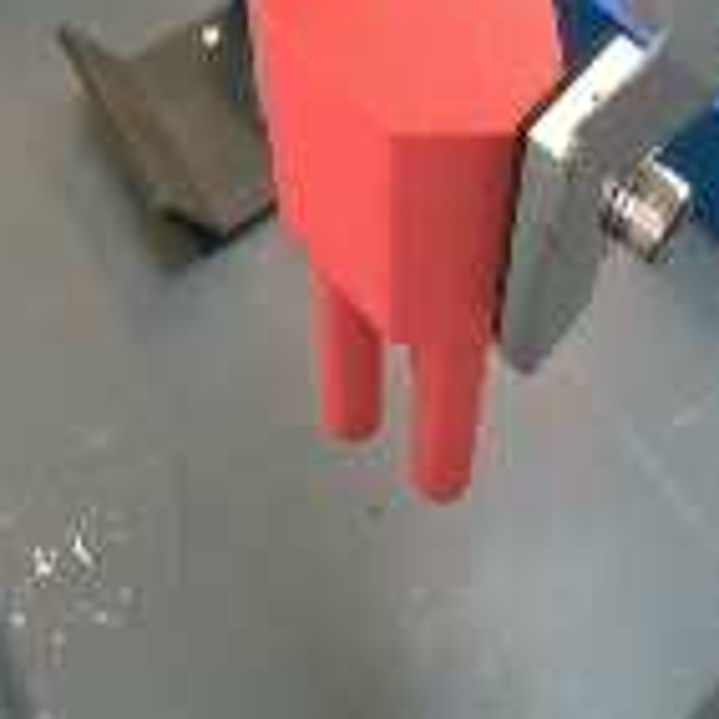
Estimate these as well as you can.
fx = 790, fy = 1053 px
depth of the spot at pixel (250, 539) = 0.320m
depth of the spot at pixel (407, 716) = 0.288m
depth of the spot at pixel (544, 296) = 0.125m
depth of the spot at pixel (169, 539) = 0.321m
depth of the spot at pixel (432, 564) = 0.313m
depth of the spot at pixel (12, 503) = 0.330m
